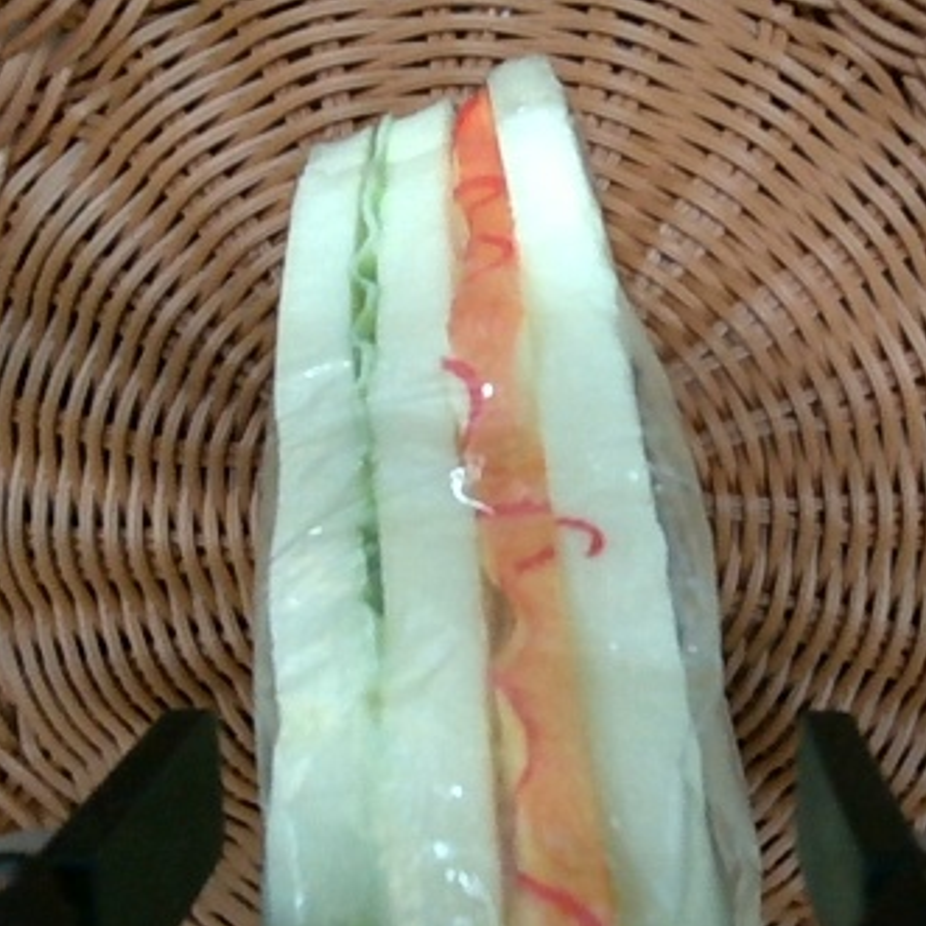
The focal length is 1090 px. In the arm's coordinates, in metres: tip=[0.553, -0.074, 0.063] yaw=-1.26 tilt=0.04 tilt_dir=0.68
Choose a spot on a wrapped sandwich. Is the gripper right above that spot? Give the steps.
Wrapped sandwich: at (493, 633)
Going straight down, the gripper lands at: (517, 739)
Gap right in the image ≈ 0.001 m
Gap up in the image ≈ 0.029 m
Image right, in the arm's axes = (cos(yaw), sin(yaw)) = (cos(-1.26), sin(-1.26)) = (0.306, -0.952)
Image up, in the arm's axes = (-sin(yaw), cos(yaw)) = (0.952, 0.306)
Move = gap right × image right + gap up × image up = 0.001 × (0.306, -0.952) + 0.029 × (0.952, 0.306) = (0.028, 0.008) m
New position = tip + move = (0.553, -0.074) + (0.028, 0.008) = (0.581, -0.066) m
Distance to move = √(0.028² + 0.008²) = 0.029 m
Lined up (within 0.02 m)? 0.029 ≥ 0.02, so no
